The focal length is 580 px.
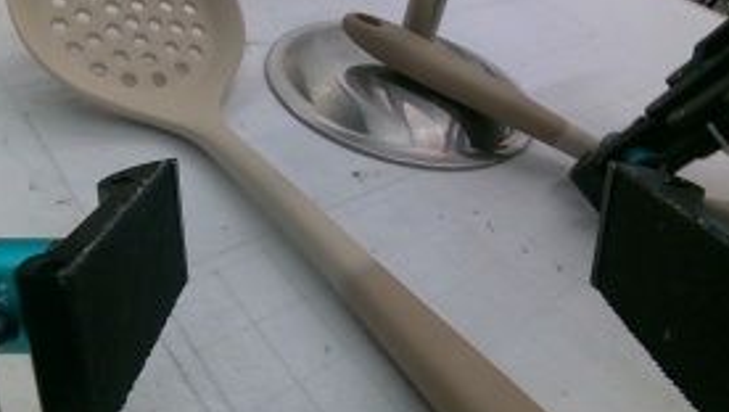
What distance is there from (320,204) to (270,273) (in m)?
0.042

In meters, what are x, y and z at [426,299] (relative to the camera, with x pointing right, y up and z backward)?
(0.021, -0.032, -0.204)

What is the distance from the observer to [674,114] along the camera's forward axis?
23.6 cm

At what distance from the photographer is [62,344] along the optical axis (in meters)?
0.065

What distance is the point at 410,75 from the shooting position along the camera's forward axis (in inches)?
11.36

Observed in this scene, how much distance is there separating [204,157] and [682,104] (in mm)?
197

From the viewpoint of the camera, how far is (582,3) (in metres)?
0.492

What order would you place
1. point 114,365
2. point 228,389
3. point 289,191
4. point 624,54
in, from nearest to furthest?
point 114,365, point 228,389, point 289,191, point 624,54

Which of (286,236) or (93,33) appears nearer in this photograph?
(286,236)

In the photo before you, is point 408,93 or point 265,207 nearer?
point 265,207

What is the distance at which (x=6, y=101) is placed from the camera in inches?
9.16

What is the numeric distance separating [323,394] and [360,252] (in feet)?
0.154

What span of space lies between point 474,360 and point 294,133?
0.135m

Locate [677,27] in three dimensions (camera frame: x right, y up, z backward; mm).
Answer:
(270, 154, -497)

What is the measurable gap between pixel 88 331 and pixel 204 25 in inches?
9.26

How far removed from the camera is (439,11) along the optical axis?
28.1 centimetres

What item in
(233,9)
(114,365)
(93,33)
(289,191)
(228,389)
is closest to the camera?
(114,365)

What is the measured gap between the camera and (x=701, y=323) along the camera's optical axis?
8.1cm

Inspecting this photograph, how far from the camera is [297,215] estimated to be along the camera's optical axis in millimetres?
202

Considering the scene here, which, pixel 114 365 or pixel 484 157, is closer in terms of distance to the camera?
pixel 114 365

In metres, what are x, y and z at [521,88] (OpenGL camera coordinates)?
(0.094, 0.071, -0.345)

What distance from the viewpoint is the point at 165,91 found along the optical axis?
24.9cm

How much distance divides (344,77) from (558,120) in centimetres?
10.8
